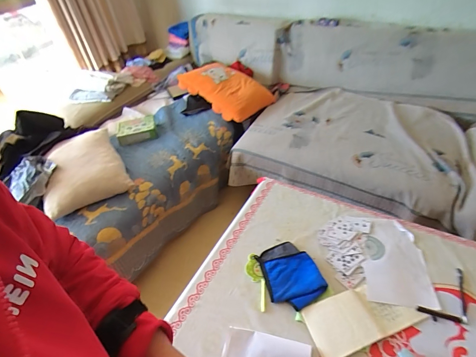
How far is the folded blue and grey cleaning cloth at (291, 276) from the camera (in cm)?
84.6
